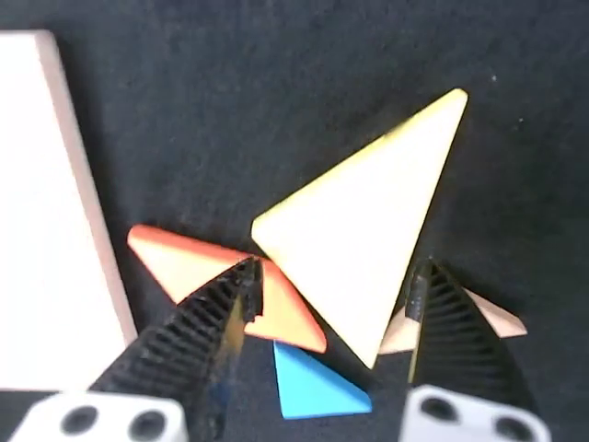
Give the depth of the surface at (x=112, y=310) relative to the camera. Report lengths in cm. About 14.7 centimetres.
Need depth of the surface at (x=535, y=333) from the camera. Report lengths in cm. About 14.8 centimetres.
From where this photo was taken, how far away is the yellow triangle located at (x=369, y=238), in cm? About 12.3 centimetres.
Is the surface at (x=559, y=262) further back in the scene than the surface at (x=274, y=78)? Yes.
